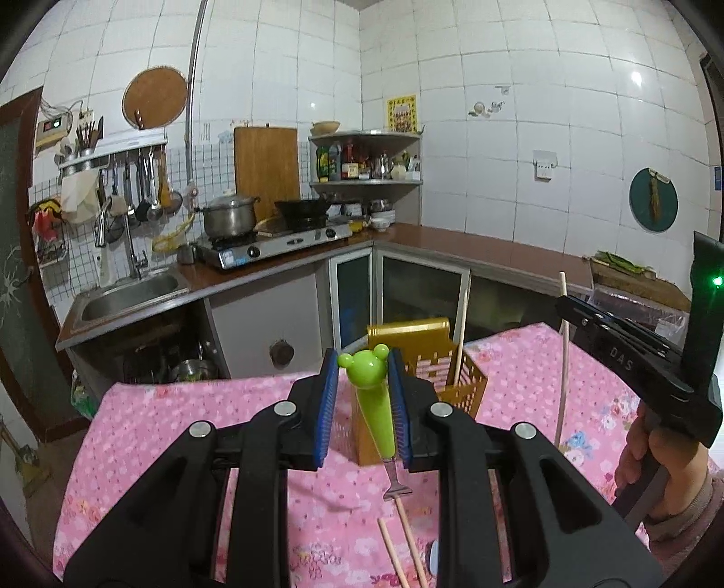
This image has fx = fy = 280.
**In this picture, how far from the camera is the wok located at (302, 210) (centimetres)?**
Around 134.8 cm.

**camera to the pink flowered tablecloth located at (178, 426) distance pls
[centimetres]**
Around 33.6 cm.

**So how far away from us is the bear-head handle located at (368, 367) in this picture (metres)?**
Around 0.113 m.

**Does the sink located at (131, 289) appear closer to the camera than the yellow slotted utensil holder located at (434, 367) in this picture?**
No.

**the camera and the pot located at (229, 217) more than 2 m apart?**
No.

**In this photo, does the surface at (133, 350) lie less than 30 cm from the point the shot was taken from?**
No.

